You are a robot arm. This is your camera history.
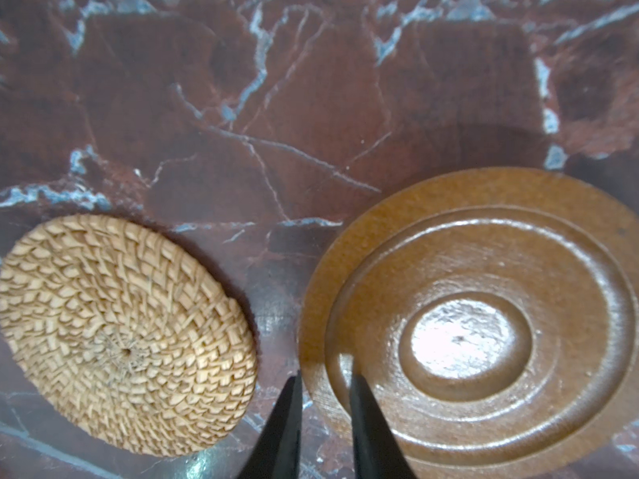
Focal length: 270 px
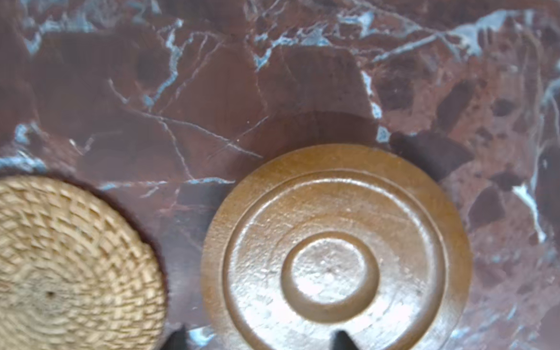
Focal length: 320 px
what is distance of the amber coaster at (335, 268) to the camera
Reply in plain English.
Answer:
Along the camera's viewing axis, the amber coaster at (335, 268) is 139 millimetres out.
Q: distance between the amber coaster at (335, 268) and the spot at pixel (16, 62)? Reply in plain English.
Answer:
The distance from the amber coaster at (335, 268) to the spot at pixel (16, 62) is 151 millimetres.
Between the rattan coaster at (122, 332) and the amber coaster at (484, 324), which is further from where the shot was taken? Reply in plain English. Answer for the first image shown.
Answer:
Given the amber coaster at (484, 324) and the rattan coaster at (122, 332), the farther one from the lens is the rattan coaster.
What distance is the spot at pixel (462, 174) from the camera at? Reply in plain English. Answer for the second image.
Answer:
The spot at pixel (462, 174) is at a depth of 136 millimetres.
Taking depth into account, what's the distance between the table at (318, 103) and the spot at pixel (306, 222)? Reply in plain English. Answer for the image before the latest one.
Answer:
The distance separating the table at (318, 103) and the spot at pixel (306, 222) is roughly 33 millimetres.
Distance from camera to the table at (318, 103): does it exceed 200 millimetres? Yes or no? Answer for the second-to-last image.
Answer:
no
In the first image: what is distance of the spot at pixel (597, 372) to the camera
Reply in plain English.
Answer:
Along the camera's viewing axis, the spot at pixel (597, 372) is 81 millimetres out.
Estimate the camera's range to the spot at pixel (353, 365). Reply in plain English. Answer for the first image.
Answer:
Along the camera's viewing axis, the spot at pixel (353, 365) is 93 millimetres out.
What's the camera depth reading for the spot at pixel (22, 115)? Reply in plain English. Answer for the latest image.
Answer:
The spot at pixel (22, 115) lies at roughly 126 millimetres from the camera.
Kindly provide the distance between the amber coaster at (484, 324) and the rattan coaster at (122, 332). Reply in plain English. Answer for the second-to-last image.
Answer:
The actual distance between the amber coaster at (484, 324) and the rattan coaster at (122, 332) is close to 131 millimetres.
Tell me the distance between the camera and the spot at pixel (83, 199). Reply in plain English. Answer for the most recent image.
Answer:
The distance from the camera to the spot at pixel (83, 199) comes out to 130 millimetres.
